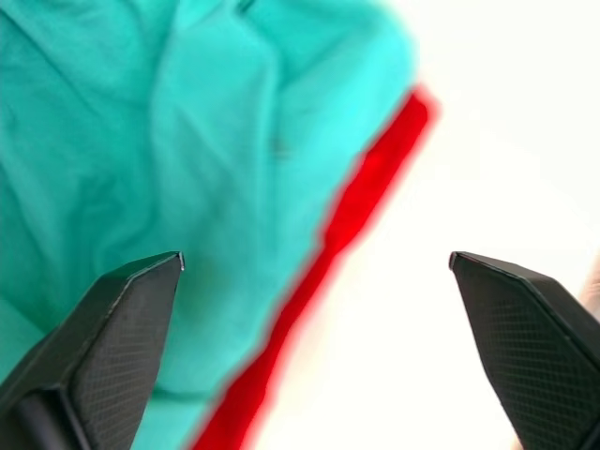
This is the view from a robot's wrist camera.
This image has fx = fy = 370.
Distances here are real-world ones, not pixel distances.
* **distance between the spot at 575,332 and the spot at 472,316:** 3.5 cm
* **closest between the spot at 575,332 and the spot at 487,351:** The spot at 575,332
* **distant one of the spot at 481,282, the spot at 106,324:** The spot at 481,282
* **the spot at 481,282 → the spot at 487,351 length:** 1.6 cm
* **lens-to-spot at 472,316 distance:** 9.5 cm
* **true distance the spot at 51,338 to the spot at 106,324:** 0.9 cm
